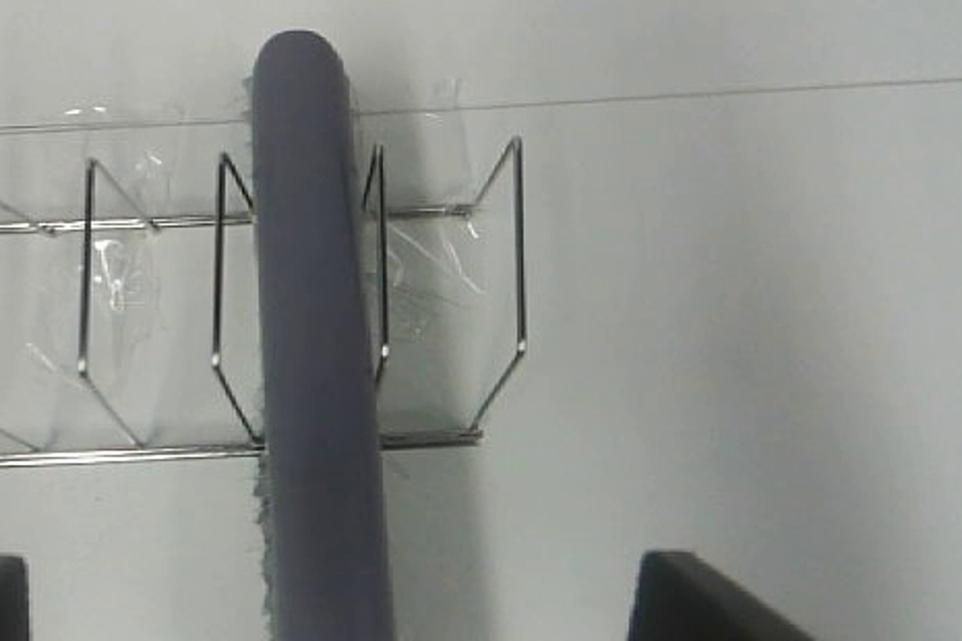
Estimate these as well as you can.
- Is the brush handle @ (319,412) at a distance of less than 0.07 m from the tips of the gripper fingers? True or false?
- false
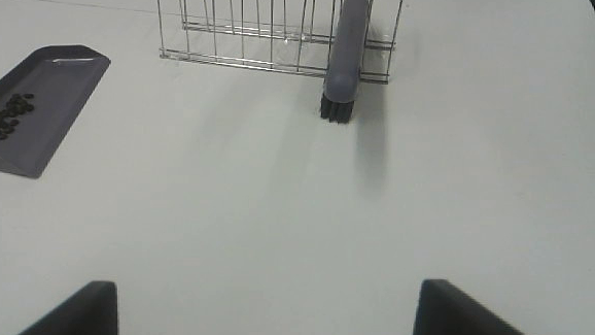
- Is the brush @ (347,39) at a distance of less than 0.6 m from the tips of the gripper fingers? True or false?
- true
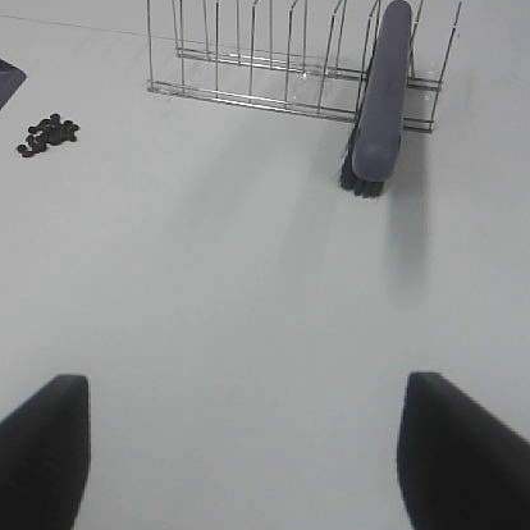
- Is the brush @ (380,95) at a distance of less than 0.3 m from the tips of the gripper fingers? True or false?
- false
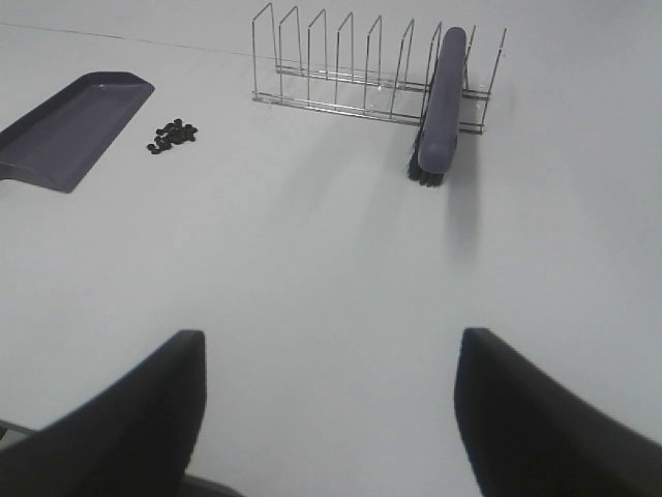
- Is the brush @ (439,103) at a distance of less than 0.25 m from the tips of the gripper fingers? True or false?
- false
